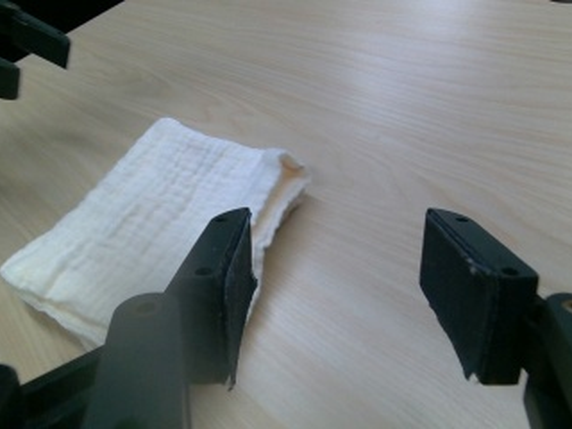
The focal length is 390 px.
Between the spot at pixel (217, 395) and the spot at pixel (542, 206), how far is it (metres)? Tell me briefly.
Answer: I'd say 0.186 meters.
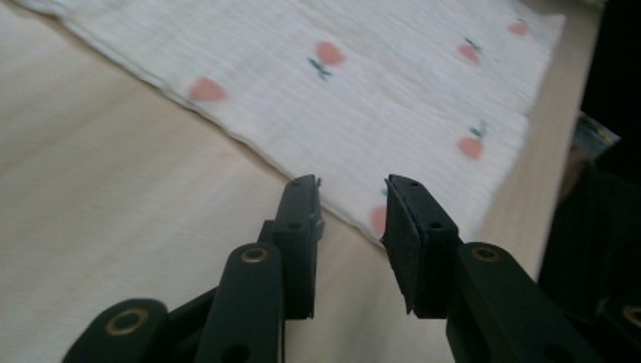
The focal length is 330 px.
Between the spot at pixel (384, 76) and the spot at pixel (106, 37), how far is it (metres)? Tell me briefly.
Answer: I'd say 0.149 meters.
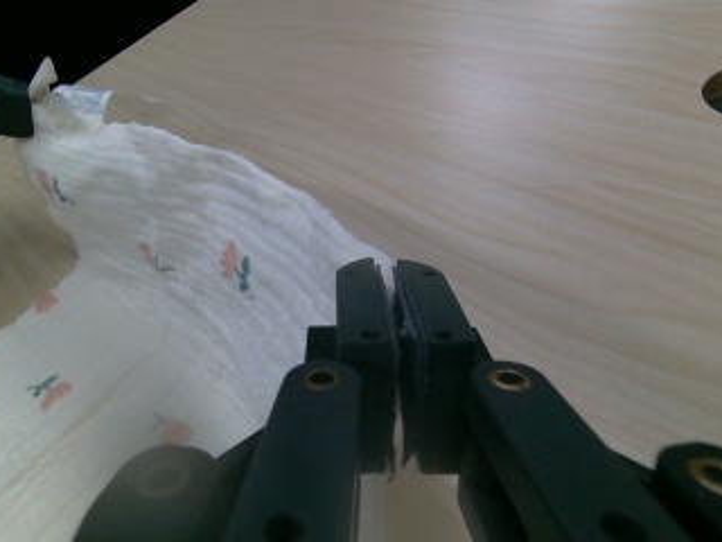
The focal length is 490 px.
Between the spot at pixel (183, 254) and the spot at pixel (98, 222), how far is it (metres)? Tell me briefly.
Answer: I'd say 0.068 meters.
